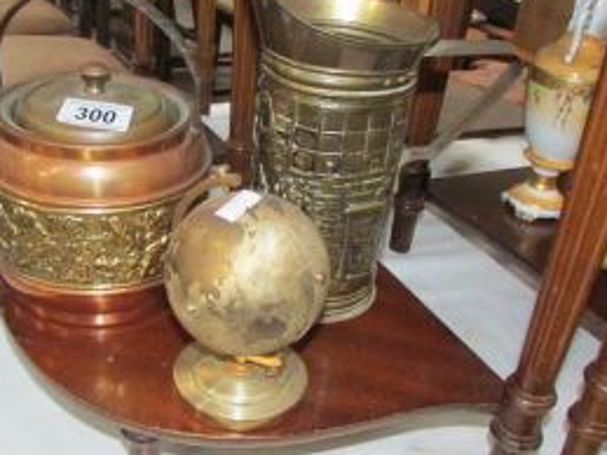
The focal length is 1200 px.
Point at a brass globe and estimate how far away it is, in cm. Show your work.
Pixel: (244, 303)
Endpoints: (237, 428), (249, 191)
Size in pixels = sqrt((249 - 237)**2 + (428 - 191)**2) = 237 px
Actual size ~ 14.5 cm
Distance = focal length * actual size / size in pixels = 1200 * 14.5 / 237 = 73.4 cm
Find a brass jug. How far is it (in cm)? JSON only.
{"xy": [333, 113], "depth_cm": 79.0}
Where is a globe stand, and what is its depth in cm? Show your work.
Pixel: (240, 385)
Endpoints: (174, 378), (305, 390)
Size in pixels = sqrt((305 - 174)**2 + (390 - 378)**2) = 132 px
Actual size ~ 8.6 cm
Distance = focal length * actual size / size in pixels = 1200 * 8.6 / 132 = 78.2 cm
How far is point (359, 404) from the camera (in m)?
0.797
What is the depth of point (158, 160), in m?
0.815
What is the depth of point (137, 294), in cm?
84.5
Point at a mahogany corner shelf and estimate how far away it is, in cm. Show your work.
Pixel: (336, 362)
Endpoints: (31, 362), (500, 381)
Size in pixels = sqrt((500 - 31)**2 + (381 - 362)**2) = 469 px
Actual size ~ 32.0 cm
Distance = focal length * actual size / size in pixels = 1200 * 32.0 / 469 = 81.9 cm
